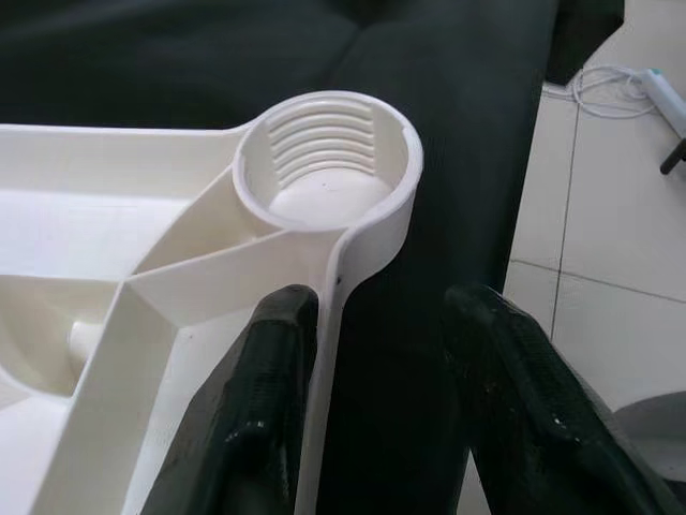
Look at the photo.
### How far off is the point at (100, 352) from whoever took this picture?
approximately 11.6 cm

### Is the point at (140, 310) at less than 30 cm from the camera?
yes

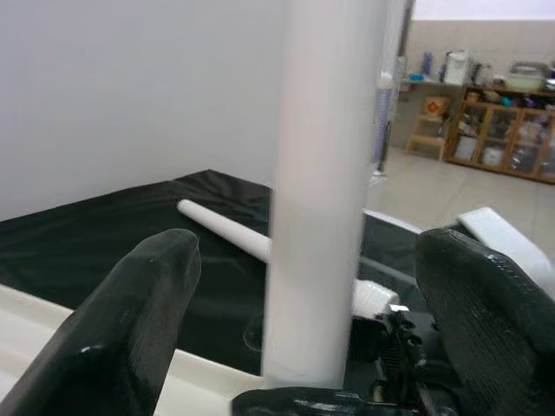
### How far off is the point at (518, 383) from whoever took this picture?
approximately 6.2 cm

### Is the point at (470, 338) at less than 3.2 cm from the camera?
no

